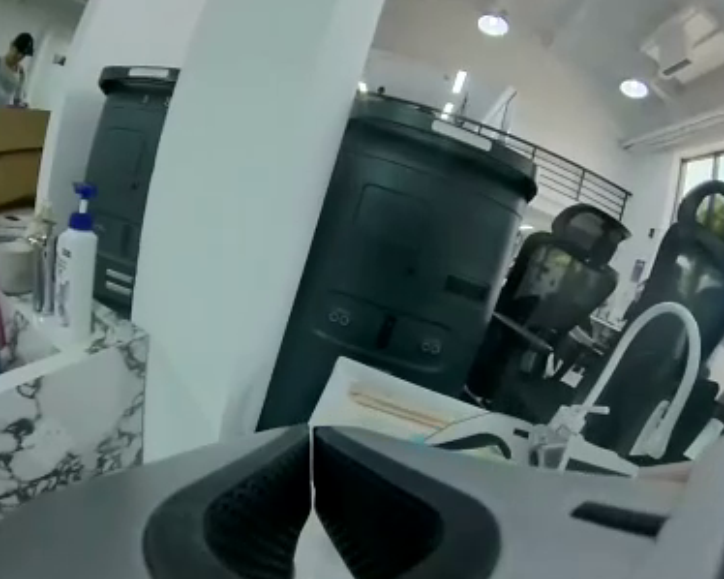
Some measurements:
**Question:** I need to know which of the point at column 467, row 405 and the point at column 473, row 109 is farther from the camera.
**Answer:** The point at column 473, row 109 is deeper.

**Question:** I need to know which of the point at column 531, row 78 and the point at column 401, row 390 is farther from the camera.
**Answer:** The point at column 531, row 78 is deeper.

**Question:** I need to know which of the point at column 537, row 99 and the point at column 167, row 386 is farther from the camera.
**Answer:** The point at column 537, row 99 is deeper.

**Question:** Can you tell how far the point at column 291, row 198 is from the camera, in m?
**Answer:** The point at column 291, row 198 sits about 0.389 m away.

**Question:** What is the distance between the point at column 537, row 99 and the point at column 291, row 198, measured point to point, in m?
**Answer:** Close to 6.030 m.

